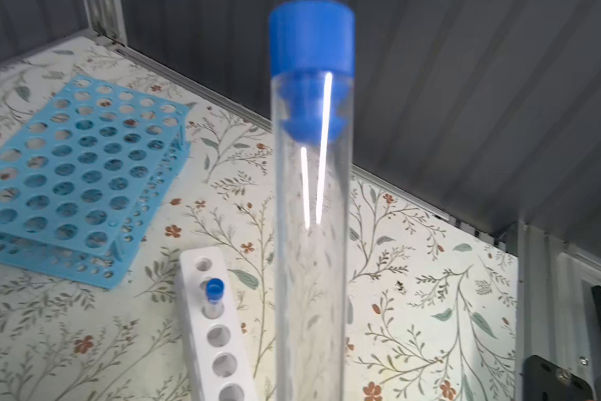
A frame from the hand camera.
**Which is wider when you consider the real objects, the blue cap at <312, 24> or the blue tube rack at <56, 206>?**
the blue tube rack

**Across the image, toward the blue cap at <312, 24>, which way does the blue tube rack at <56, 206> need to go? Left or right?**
right

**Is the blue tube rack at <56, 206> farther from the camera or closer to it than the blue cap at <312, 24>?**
farther

